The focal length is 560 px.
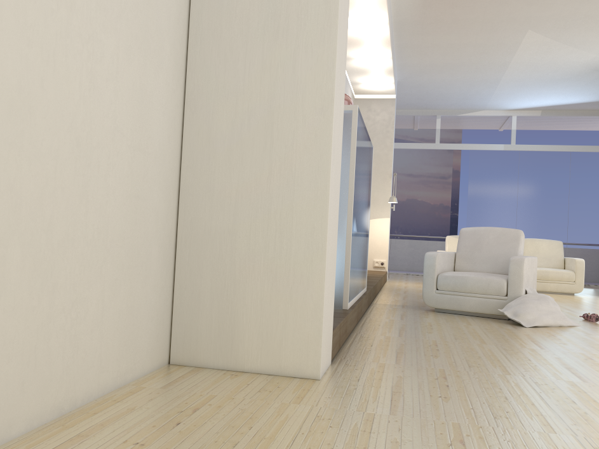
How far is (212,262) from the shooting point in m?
2.61

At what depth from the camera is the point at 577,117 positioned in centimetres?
1187

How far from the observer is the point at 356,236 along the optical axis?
164 inches

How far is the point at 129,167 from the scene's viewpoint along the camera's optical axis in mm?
2198

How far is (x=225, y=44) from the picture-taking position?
2644 mm

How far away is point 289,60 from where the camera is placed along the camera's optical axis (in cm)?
258

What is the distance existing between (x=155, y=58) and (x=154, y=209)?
0.64 meters

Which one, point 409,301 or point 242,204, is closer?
point 242,204

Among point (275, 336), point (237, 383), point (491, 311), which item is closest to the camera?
point (237, 383)

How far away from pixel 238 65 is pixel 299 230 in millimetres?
825

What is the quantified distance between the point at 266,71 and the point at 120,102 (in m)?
0.76

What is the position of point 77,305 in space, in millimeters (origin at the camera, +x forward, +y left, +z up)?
(1885, 749, -272)

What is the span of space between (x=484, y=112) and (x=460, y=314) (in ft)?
25.7

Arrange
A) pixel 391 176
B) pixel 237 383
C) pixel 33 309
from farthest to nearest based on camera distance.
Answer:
pixel 391 176 > pixel 237 383 > pixel 33 309

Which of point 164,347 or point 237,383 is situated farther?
point 164,347

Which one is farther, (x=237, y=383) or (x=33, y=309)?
(x=237, y=383)

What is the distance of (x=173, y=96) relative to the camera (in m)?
2.57

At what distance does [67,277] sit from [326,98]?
4.44 ft

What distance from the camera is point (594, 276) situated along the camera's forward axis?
11517mm

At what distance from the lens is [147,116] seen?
2320 mm

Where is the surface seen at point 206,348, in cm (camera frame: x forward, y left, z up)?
(260, 43, -58)

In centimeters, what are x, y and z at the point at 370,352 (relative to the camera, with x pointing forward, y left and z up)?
(320, -40, -73)

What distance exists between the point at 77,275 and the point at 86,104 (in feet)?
1.89
